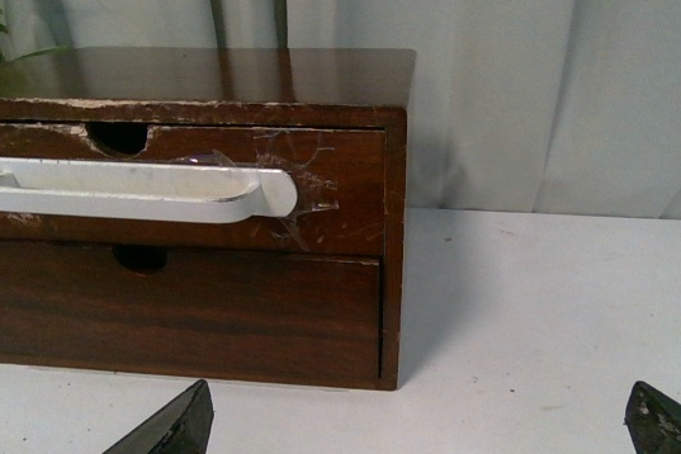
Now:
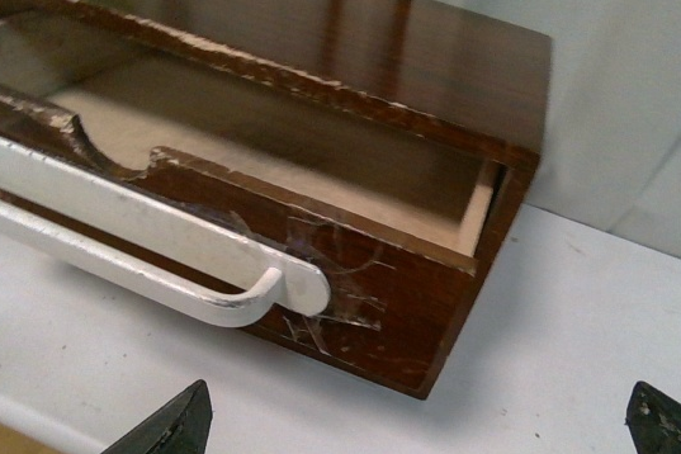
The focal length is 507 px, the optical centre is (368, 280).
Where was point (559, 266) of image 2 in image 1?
[496, 249]
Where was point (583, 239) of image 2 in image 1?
[512, 222]
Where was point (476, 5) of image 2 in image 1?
[345, 46]
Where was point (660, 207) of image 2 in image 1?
[566, 173]
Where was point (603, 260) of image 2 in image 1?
[534, 234]
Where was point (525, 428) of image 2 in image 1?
[499, 387]
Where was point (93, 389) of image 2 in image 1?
out of view
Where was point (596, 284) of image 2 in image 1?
[533, 255]
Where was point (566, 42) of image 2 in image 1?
[432, 55]
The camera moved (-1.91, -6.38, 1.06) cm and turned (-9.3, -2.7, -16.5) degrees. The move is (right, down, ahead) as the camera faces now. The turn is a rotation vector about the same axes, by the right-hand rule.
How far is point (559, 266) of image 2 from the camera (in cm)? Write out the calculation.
In image 1: (496, 249)
Lens distortion: small
With the camera's turn undone = (496, 249) rotated by (9.3, 2.7, 16.5) degrees = (540, 208)
Shift in y = 208 - 266 = -58 px
Pixels from centre = 208 - 280 = -72 px
Depth = (focal length · move down - pixels from centre · move ahead) / shift = (507 · (-6.38) - (-72) · 1.06) / (-58) = (-3234.66 - (-76.32)) / (-58) = -3158.34 / (-58) = 54.5 cm
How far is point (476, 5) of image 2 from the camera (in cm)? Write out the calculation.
In image 1: (345, 46)
Lens distortion: small
With the camera's turn undone = (345, 46) rotated by (9.3, 2.7, 16.5) degrees = (454, -55)
Shift in y = -55 - 5 = -60 px
Pixels from centre = -55 - 280 = -335 px
Depth = (focal length · move down - pixels from centre · move ahead) / shift = (507 · (-6.38) - (-335) · 1.06) / (-60) = (-3234.66 - (-355.1)) / (-60) = -2879.56 / (-60) = 48.0 cm
